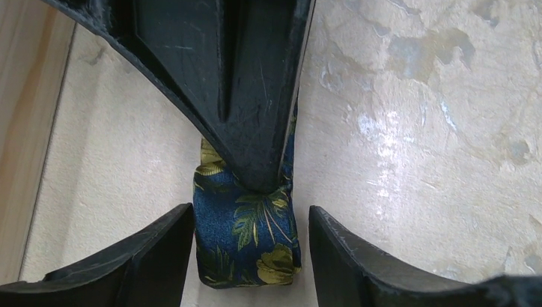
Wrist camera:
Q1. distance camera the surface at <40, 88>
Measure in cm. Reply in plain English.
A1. In this image, the depth of the surface at <40, 88> is roughly 15.9 cm.

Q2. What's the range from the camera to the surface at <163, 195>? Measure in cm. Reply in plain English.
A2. The depth of the surface at <163, 195> is 16.6 cm.

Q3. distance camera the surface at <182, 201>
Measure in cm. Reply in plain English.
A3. The surface at <182, 201> sits 16.6 cm from the camera.

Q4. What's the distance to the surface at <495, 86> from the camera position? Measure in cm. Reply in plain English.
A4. The surface at <495, 86> sits 17.6 cm from the camera.

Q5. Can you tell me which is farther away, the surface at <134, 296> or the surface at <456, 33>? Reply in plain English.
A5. Seen from the camera, of the surface at <134, 296> and the surface at <456, 33> the further one is the surface at <456, 33>.

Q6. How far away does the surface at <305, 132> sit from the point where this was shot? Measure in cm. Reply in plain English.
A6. Relative to the camera, the surface at <305, 132> sits at a depth of 17.2 cm.

